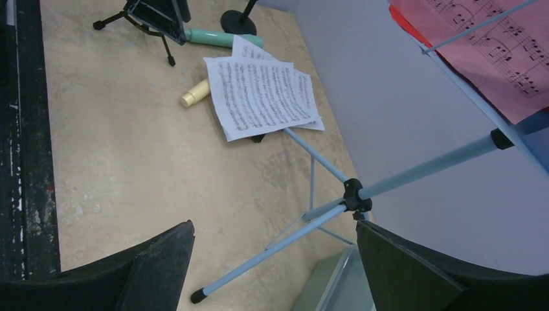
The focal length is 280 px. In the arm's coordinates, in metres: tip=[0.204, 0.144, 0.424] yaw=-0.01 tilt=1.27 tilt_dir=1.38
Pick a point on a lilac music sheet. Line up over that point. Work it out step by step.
Lilac music sheet: at (500, 55)
Spot straight below the gripper: (151, 283)
Error right in the picture ≈ 0.170 m
Error up in the picture ≈ 0.145 m
Picture right, in the arm's axes = (cos(yaw), sin(yaw)) = (cos(-0.01), sin(-0.01)) = (1.000, -0.010)
Picture up, in the arm's axes = (-sin(yaw), cos(yaw)) = (0.010, 1.000)
Move = error right · picture right + error up · picture up = 0.170 · (1.000, -0.010) + 0.145 · (0.010, 1.000) = (0.171, 0.143) m
Target = tip + move = (0.204, 0.144) + (0.171, 0.143) = (0.375, 0.287) m
Length of the move = √(0.171² + 0.143²) = 0.223 m
Lined up already (within 0.02 m)? 0.223 ≥ 0.02, so no
